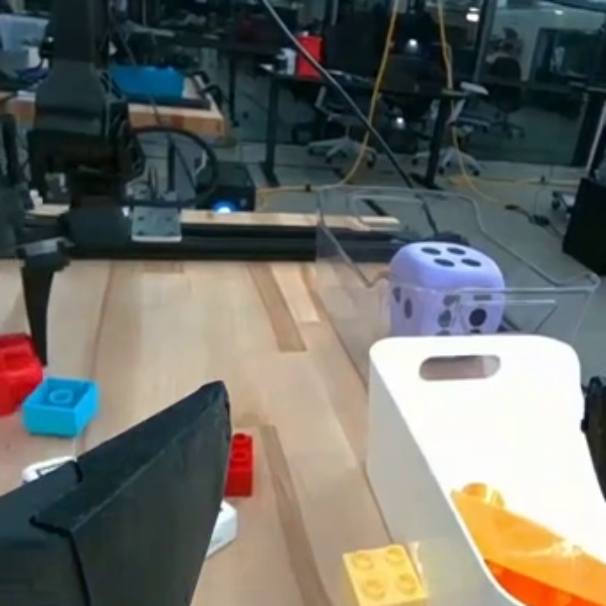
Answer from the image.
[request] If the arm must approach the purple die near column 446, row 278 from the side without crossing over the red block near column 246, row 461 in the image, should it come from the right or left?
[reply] Right.
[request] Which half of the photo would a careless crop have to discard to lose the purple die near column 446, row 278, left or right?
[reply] Right.
